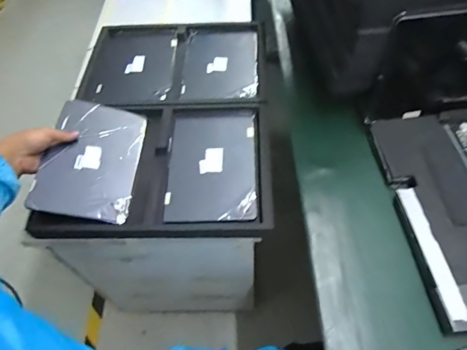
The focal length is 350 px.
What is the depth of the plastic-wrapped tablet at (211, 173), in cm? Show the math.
Edges: (211, 110), (211, 221)
Real size ~ 21.7 cm
Apparent size = 221 - 110 = 111 px
Distance = focal length * real size / apparent size = 350 * 21.7 / 111 = 68.4 cm
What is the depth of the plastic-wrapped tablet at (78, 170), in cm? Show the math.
Edges: (98, 103), (74, 216)
Real size ~ 21.6 cm
Apparent size = sqrt((98 - 74)**2 + (216 - 103)**2) = 116 px
Distance = focal length * real size / apparent size = 350 * 21.6 / 116 = 65.2 cm
